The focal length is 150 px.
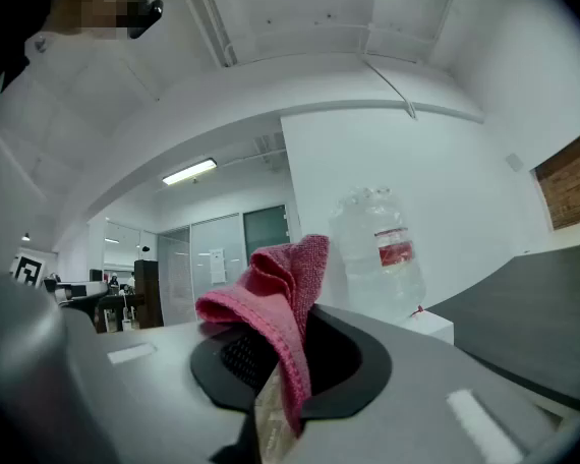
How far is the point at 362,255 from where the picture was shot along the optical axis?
0.45 metres

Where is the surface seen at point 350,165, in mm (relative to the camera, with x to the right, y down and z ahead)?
(338, -377, 781)

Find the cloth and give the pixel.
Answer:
[273,296]

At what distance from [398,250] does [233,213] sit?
283.4 cm

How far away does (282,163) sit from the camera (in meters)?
2.89

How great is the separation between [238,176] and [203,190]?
863 mm

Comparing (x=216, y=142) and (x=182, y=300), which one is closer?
(x=216, y=142)

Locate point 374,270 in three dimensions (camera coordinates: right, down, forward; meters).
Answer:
(0.256, 0.116, 0.416)

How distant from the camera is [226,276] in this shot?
263.9cm

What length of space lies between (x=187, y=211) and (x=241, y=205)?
4.280 feet

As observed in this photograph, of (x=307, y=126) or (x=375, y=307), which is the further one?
(x=307, y=126)

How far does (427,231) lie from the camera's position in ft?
2.11

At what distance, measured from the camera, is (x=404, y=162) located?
29.01 inches

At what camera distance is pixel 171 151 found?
995 mm

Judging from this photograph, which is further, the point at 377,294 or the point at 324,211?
the point at 324,211

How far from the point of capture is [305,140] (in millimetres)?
859

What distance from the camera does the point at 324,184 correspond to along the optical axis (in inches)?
30.77

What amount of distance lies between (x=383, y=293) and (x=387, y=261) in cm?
10.3
